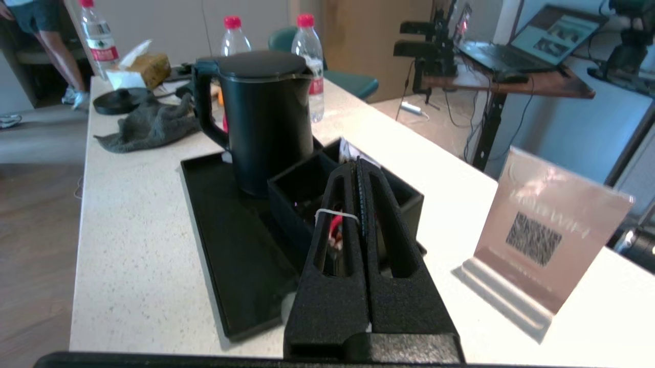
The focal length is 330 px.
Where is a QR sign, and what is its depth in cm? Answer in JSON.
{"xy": [547, 230], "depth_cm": 30.8}
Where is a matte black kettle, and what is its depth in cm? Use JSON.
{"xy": [266, 117], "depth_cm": 44.2}
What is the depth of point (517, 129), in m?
1.48
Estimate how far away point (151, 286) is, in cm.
37.5
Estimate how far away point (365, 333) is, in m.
0.06
